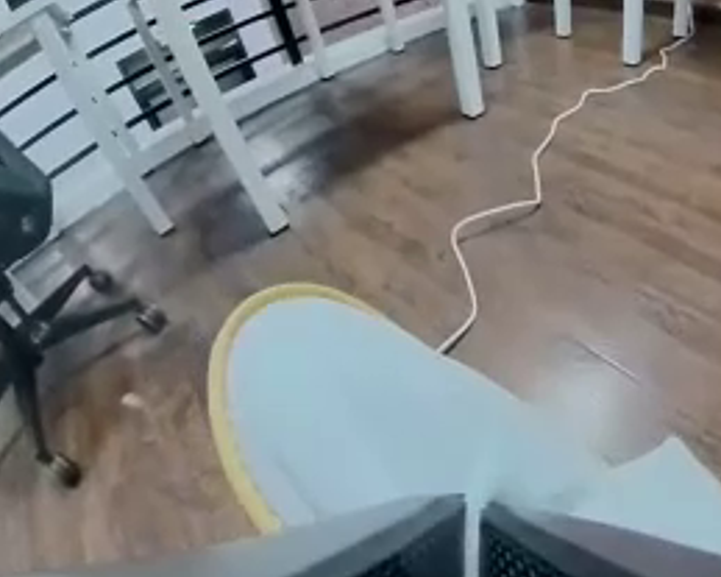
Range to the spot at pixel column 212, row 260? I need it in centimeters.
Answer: 119.3 cm
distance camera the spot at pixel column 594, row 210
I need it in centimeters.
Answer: 81.3 cm
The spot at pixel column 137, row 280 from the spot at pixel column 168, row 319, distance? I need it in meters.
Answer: 0.294 m
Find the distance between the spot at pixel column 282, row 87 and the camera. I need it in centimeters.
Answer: 207.9 cm
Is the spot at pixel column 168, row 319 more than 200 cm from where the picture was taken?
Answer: no
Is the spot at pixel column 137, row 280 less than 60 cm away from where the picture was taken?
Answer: no
